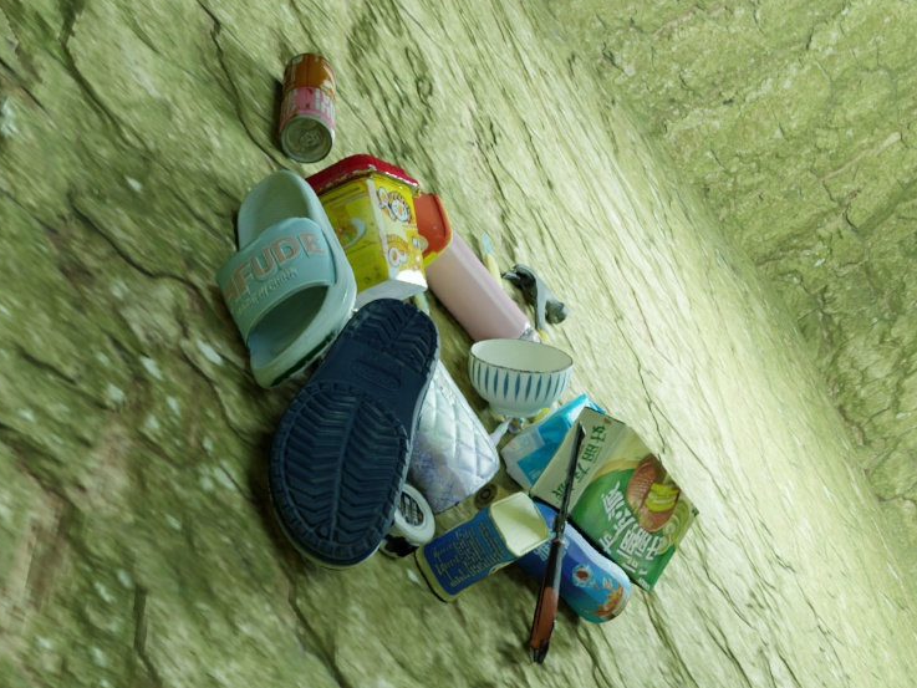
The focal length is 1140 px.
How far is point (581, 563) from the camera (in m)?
1.092
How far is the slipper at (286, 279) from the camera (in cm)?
94.7
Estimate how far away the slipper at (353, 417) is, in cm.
91.0
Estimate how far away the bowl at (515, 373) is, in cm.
127.2
